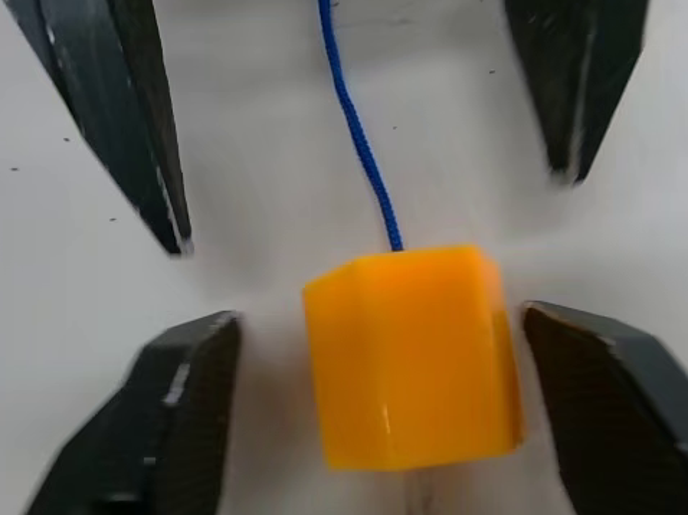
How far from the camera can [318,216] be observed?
11.0cm

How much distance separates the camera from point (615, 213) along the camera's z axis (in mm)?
111

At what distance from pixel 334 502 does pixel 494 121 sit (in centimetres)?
8.0

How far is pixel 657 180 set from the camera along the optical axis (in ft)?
0.372

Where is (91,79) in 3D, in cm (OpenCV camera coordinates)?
(-3.1, -2.2, 6.9)

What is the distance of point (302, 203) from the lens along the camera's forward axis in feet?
0.364

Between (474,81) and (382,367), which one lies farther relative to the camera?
(474,81)

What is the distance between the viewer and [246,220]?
0.360 feet

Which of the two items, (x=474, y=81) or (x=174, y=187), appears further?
(x=474, y=81)

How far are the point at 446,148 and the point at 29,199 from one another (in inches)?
3.31

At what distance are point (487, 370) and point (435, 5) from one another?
8.4 centimetres

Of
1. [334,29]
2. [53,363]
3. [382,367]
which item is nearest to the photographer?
[382,367]

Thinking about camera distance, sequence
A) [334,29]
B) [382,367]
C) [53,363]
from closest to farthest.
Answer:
[382,367], [53,363], [334,29]

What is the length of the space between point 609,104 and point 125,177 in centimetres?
6.8

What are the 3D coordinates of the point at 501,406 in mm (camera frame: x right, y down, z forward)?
(22, 21, 79)

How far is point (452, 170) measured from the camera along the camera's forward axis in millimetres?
113

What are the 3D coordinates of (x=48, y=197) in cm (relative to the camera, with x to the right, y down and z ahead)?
(-5.9, -1.2, 11.1)

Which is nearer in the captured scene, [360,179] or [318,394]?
[318,394]

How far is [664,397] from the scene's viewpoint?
0.069 metres

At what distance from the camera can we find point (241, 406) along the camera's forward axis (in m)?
0.099

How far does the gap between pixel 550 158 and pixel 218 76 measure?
0.069m

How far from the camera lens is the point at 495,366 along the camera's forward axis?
0.080 meters
